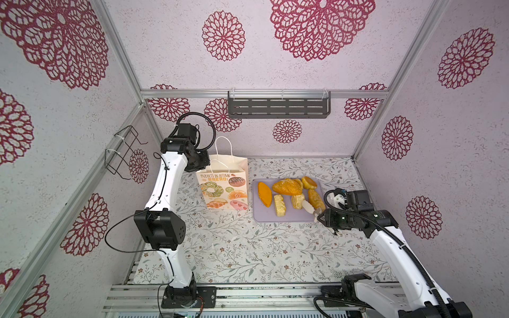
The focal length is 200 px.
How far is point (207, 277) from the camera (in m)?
0.81
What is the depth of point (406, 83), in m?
0.88
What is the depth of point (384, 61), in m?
0.85
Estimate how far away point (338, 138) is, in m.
1.18
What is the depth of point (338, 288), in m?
0.77
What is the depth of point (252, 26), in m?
0.75
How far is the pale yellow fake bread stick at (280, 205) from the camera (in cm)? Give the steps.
Actual span ~ 11.2 cm
Endpoints: (279, 194), (282, 216)
Span in pixels = sqrt((282 - 279)**2 + (216 - 194)**2) = 22 px
Distance from the camera = focal length * actual span / span in pixels = 200 * 11.2 / 22 = 101.8 cm
